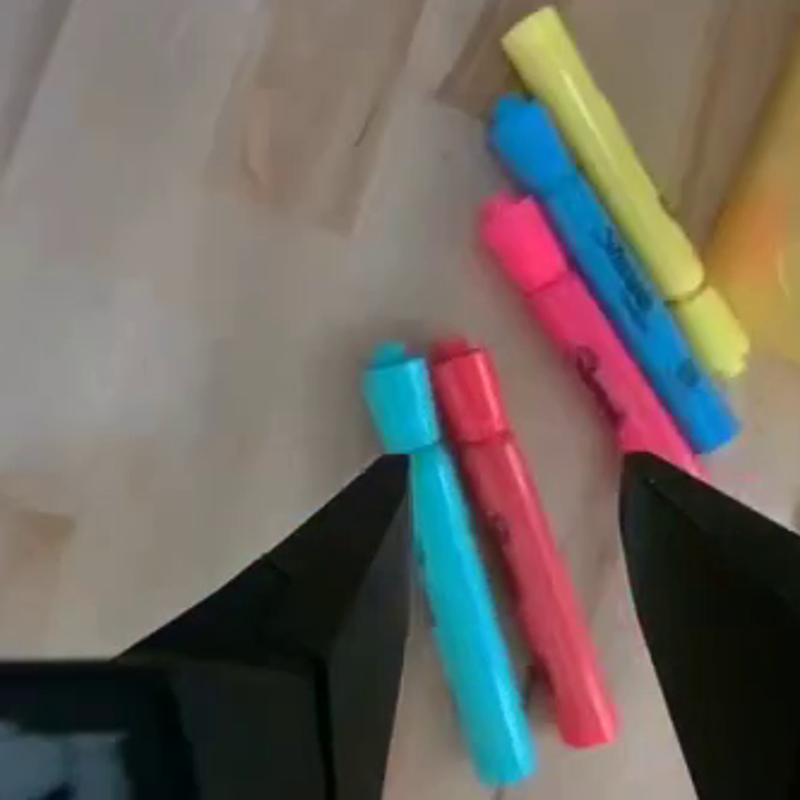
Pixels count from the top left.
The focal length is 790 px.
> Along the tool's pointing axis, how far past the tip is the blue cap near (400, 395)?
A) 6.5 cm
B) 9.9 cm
B
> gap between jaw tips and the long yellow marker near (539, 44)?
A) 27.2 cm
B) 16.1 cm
B
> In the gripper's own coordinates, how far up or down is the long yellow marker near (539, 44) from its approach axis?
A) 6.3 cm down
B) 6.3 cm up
B
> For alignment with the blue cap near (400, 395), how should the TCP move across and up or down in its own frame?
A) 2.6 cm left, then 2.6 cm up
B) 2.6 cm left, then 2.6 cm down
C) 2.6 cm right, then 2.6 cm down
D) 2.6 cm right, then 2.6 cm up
B
